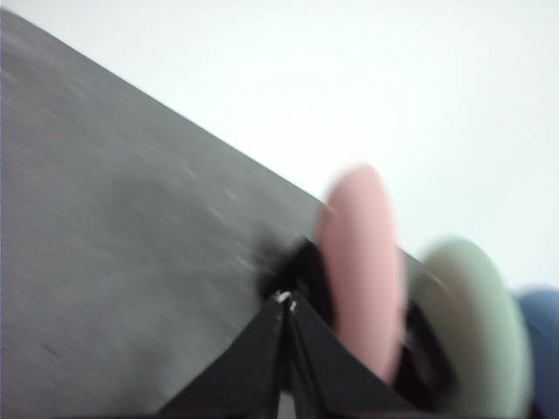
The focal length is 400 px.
1. In terms of distance from the camera, does the spot at pixel (171, 134) exceed the spot at pixel (344, 324)? Reply YES or NO.
YES
2. In terms of distance from the camera, does the spot at pixel (344, 297) exceed the spot at pixel (220, 197)? Reply YES or NO.
NO
3. In terms of distance from the camera, does the spot at pixel (541, 339) exceed the spot at pixel (504, 195)? Reply YES or NO.
NO
4. the depth at the spot at pixel (66, 137)? (Unit: millimeters) A rough figure will do.
About 429 mm
5. Please give distance of the spot at pixel (504, 195) from the spot at pixel (171, 134). (Unit: millimeters) A rough figure will do.
About 673 mm
6. how far is it the spot at pixel (344, 324) to the spot at pixel (344, 297)
(Unit: millimeters) A rough figure will do.
About 19 mm
7. How far are the spot at pixel (541, 339) and the spot at pixel (66, 137) from each other? (Unit: millimeters) A rough figure will do.
About 546 mm
